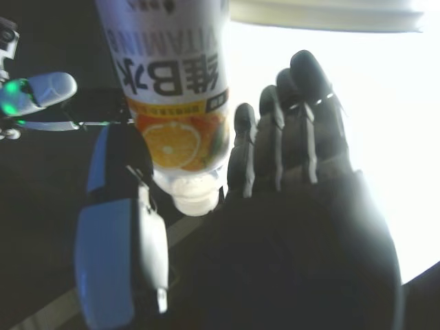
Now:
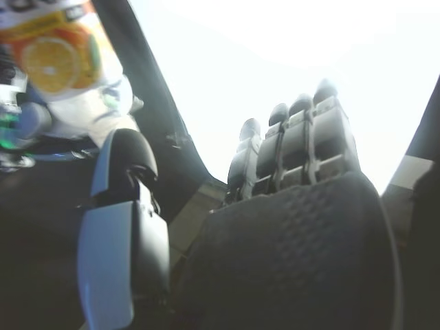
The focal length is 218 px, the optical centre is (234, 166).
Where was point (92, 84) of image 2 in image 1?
[201, 169]
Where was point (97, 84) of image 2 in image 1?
[204, 169]
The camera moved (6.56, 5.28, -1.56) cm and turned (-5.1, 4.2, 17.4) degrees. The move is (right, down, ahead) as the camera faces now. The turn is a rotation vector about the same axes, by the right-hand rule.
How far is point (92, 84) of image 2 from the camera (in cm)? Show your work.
In image 1: (201, 169)
Lens distortion: small
Without the rotation = (201, 169) rotated by (5.1, -4.2, -17.4) degrees = (184, 162)
Disparity in x = 184 − 92 = 92 px
Pixels from centre = 184 − 234 = -50 px
Depth = (focal length × move right − pixels from centre × move ahead) ÷ disparity = (218 × 6.56 − (-50) × (-1.56)) ÷ 92 = (1430.08 − 78) ÷ 92 = 1352.08 ÷ 92 = 14.7 cm
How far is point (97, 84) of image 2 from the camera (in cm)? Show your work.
In image 1: (204, 169)
Lens distortion: small
Without the rotation = (204, 169) rotated by (5.1, -4.2, -17.4) degrees = (187, 161)
Disparity in x = 187 − 97 = 90 px
Pixels from centre = 187 − 234 = -47 px
Depth = (focal length × move right − pixels from centre × move ahead) ÷ disparity = (218 × 6.56 − (-47) × (-1.56)) ÷ 90 = (1430.08 − 73.32) ÷ 90 = 1356.76 ÷ 90 = 15.1 cm
